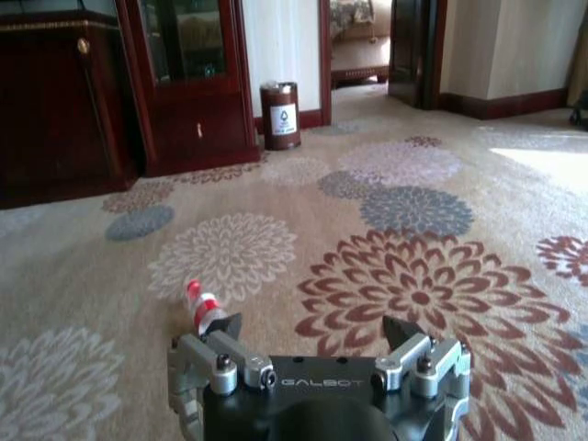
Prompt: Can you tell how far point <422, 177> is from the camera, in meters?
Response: Depth: 1.256 meters.

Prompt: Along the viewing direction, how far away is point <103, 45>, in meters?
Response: 1.346 meters.

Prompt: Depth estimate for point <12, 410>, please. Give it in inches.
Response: About 21.8 inches.

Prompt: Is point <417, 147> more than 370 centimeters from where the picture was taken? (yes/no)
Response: No

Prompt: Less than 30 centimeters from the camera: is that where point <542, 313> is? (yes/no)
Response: No

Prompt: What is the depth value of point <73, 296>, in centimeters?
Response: About 80.7 centimeters from the camera.

